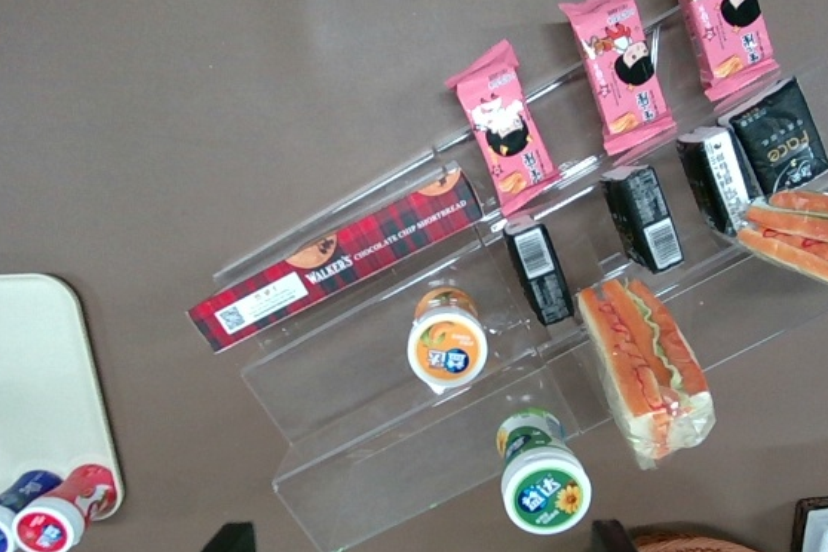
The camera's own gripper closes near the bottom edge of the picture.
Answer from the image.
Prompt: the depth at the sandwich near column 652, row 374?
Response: approximately 33.6 centimeters

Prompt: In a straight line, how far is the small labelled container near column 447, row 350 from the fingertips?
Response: approximately 24.0 centimeters

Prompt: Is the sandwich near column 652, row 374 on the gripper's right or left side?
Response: right

